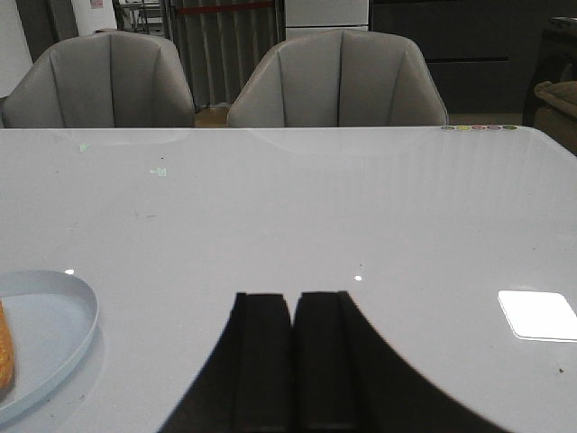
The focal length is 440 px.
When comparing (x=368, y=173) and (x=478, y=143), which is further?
(x=478, y=143)

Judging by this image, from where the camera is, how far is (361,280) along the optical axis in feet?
1.404

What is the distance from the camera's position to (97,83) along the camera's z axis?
1192mm

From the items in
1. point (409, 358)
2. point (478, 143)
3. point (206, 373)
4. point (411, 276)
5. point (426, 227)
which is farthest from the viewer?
point (478, 143)

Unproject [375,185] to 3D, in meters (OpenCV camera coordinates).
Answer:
(0.127, -0.029, 0.629)

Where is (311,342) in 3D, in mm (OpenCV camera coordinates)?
(5, 28, 93)

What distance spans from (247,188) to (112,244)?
203 millimetres

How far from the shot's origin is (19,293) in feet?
1.401

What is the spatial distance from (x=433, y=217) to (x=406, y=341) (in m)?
0.219

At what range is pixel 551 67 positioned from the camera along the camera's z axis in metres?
1.871

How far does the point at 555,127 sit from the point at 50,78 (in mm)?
1502

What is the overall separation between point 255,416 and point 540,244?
0.488 metres

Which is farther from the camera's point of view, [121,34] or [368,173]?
[121,34]

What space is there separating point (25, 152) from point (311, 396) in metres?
0.885

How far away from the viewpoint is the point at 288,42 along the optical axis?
3.384 feet

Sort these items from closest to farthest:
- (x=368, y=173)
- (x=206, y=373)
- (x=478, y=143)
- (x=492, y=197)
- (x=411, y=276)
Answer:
(x=206, y=373)
(x=411, y=276)
(x=492, y=197)
(x=368, y=173)
(x=478, y=143)

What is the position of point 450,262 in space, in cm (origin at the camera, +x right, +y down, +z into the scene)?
(16.6, 5.7, 45.1)

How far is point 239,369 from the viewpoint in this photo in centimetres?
8.3

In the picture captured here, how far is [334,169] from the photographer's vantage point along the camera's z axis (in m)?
0.687

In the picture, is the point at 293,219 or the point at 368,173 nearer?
the point at 293,219

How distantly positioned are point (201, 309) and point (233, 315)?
31.0 cm

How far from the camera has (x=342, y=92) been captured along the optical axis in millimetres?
1032

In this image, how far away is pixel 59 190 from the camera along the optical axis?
646 mm
